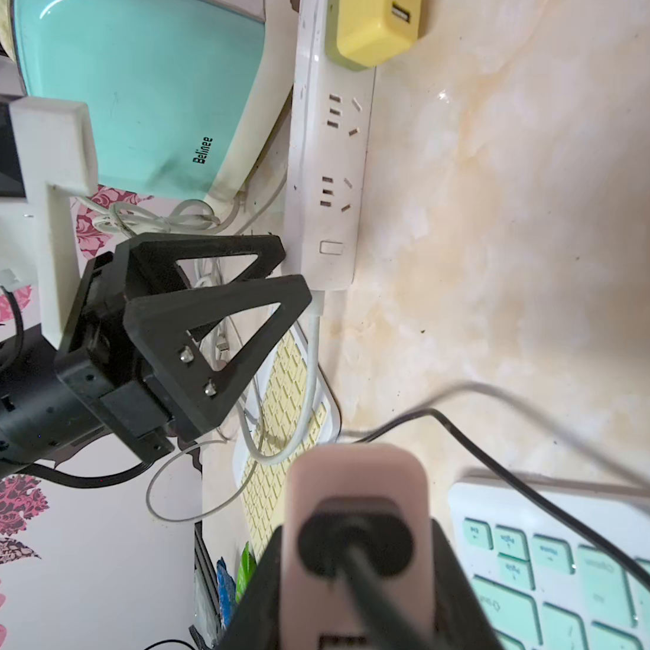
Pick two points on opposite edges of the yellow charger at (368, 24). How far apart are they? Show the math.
Actual size ~ 4.3 cm
Edge pixels: (334, 24), (419, 24)
Apparent size = 419 - 334 = 85 px
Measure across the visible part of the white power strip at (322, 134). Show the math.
Actual size ~ 4.5 cm
Edge pixels: (290, 132), (367, 138)
Apparent size = sqrt((367 - 290)**2 + (138 - 132)**2) = 77 px
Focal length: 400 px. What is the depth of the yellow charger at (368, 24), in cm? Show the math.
Depth = focal length * actual size / apparent size = 400 * 4.3 / 85 = 20.2 cm
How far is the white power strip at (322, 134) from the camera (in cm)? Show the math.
Depth = focal length * actual size / apparent size = 400 * 4.5 / 77 = 23.4 cm
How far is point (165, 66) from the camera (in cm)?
29.1
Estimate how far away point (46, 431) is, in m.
0.187
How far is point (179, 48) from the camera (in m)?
0.280
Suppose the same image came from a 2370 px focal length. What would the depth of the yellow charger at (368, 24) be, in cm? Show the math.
Depth = focal length * actual size / apparent size = 2370 * 4.3 / 85 = 119.9 cm
